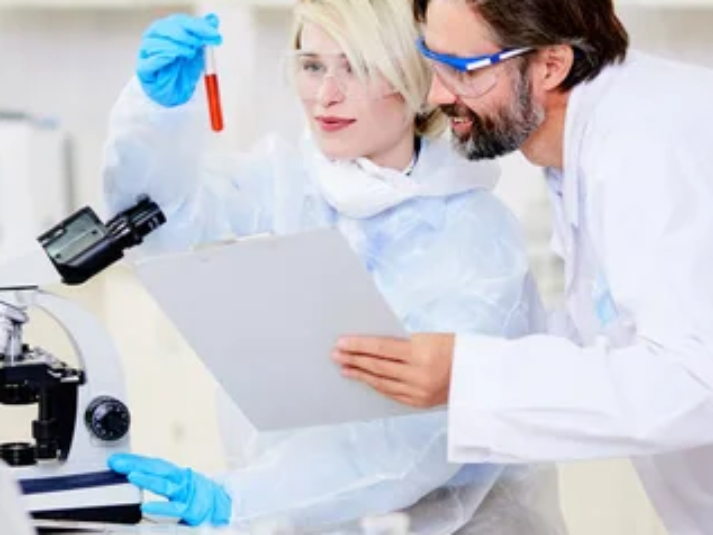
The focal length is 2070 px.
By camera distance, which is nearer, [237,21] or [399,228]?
[399,228]

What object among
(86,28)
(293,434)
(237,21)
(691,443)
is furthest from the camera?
(86,28)

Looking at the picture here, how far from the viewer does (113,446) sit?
2.43 meters

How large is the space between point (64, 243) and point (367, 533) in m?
0.86

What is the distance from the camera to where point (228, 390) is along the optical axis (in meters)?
2.45

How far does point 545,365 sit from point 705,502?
12.8 inches

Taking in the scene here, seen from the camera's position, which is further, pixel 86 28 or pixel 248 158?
pixel 86 28

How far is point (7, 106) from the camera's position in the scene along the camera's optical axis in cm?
641

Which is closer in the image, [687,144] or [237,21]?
[687,144]

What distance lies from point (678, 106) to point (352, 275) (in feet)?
1.29

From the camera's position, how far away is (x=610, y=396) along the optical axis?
2.12 m

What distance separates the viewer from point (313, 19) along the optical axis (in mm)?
2721

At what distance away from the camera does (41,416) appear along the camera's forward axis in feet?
7.92

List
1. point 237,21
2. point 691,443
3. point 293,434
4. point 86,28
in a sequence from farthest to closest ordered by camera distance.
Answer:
point 86,28
point 237,21
point 293,434
point 691,443

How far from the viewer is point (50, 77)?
6.11 metres

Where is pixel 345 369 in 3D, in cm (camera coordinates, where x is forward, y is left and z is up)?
(236, 1, -12)

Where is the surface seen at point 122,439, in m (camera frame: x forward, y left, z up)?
(2.43, 0.27, -0.20)

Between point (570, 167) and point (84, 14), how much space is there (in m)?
3.73

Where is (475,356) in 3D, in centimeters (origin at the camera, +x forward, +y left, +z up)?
(223, -13, -10)

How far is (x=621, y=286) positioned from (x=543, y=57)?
1.09 feet

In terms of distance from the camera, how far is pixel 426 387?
2276 millimetres

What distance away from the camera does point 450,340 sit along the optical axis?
7.49 feet

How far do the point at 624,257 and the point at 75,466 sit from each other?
705 millimetres
